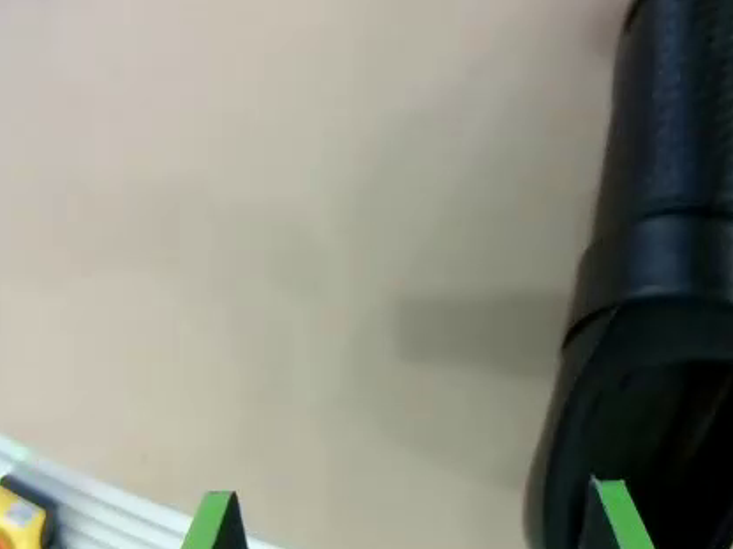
Question: How far into the scene is the spot at pixel (675, 405), counting from the camera?
Answer: 15.2 centimeters

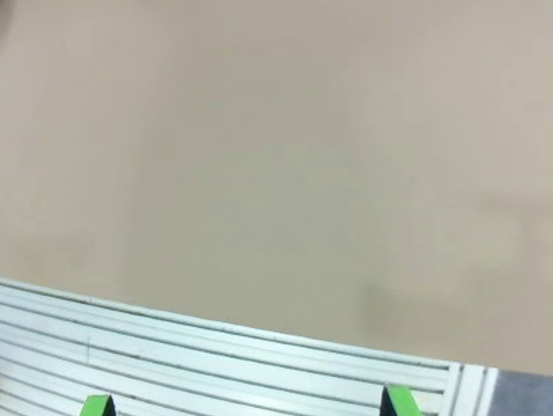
Question: How far into the scene is the spot at pixel (176, 97), counting from the camera?
Answer: 44.9 centimeters

